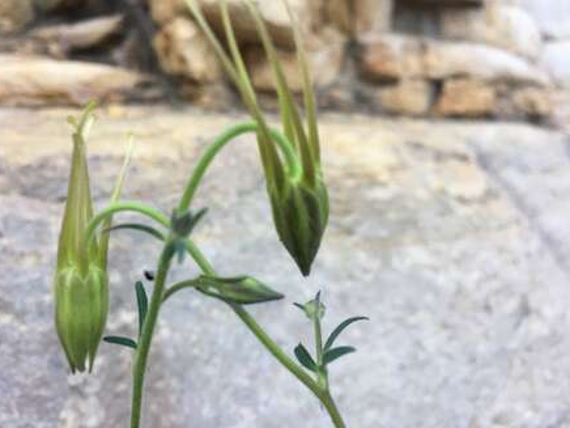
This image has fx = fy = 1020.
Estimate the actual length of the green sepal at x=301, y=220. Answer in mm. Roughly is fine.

19

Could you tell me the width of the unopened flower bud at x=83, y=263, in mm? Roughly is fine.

10

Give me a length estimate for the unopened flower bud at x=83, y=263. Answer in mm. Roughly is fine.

55

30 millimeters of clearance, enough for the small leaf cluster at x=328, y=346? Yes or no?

yes

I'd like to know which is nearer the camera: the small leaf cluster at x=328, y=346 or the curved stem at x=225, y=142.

curved stem

